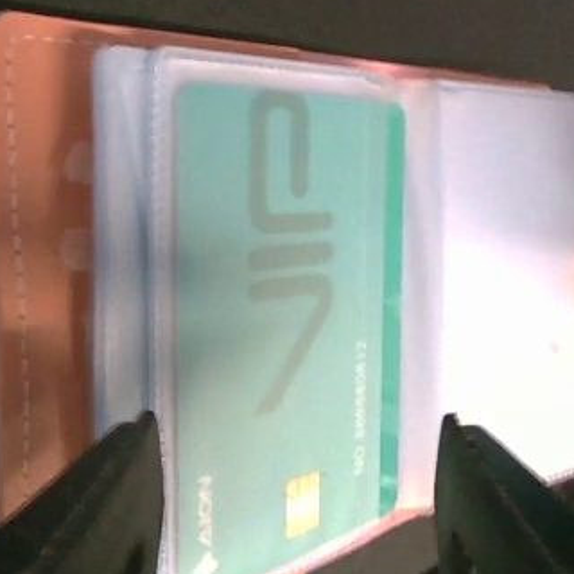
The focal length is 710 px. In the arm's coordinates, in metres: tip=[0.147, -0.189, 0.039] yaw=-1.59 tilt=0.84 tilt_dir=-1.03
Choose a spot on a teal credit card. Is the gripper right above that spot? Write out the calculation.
Teal credit card: pixel (287, 178)
Going straight down, the gripper lands at: (198, 416)
Gap right in the image ≈ 0.017 m
Gap up in the image ≈ 0.038 m
Image right, in the arm's axes = (cos(yaw), sin(yaw)) = (cos(-1.59), sin(-1.59)) = (-0.019, -1.000)
Image up, in the arm's axes = (-sin(yaw), cos(yaw)) = (1.000, -0.019)
Move = gap right * image right + gap up * image up = 0.017 * (-0.019, -1.000) + 0.038 * (1.000, -0.019) = (0.038, -0.018) m
New position = tip + move = (0.147, -0.189) + (0.038, -0.018) = (0.185, -0.207) m
Distance to move = sqrt(0.038^2 + (-0.018)^2) = 0.042 m
Lined up (within 0.02 m)? 0.042 >= 0.02, so no
